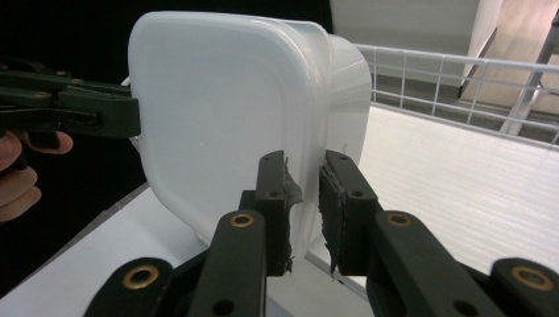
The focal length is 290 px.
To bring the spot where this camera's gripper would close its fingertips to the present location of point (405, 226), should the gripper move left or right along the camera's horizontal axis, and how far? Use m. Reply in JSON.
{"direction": "right", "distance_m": 0.020}

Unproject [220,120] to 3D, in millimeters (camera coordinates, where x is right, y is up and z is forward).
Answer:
(-30, 19, 147)

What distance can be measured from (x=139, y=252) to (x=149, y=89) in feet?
1.146

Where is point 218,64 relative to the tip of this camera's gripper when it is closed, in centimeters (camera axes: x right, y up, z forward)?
(-3.6, 4.9, 1.8)

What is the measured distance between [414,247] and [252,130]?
0.088m

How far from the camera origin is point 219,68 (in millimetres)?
131

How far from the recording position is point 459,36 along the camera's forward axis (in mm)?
1353

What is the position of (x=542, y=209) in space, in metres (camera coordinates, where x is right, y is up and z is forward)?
(0.149, -0.029, 0.161)

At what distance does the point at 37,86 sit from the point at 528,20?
2.879 metres

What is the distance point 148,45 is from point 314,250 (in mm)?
153

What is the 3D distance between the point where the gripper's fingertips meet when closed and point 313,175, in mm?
4

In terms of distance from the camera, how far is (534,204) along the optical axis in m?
0.164

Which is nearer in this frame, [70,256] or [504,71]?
[70,256]

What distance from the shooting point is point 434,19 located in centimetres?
134.6

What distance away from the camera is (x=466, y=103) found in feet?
5.085

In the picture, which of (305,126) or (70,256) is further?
(70,256)

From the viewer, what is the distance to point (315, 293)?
0.333 metres

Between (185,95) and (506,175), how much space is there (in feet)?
0.667

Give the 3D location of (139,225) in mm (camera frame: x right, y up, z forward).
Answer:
(-236, -113, 482)

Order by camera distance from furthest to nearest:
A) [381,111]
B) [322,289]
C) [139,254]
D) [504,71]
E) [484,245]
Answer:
[504,71] → [139,254] → [322,289] → [381,111] → [484,245]

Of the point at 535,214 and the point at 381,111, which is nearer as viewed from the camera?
the point at 535,214

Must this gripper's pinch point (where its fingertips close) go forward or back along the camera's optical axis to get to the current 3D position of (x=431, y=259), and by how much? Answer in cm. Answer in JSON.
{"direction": "back", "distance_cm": 5.8}

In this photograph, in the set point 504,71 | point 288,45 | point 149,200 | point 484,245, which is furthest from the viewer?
point 504,71

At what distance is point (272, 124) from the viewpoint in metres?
0.117

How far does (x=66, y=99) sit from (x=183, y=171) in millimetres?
85

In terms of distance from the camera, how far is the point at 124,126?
19.1 cm

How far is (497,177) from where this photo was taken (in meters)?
0.180
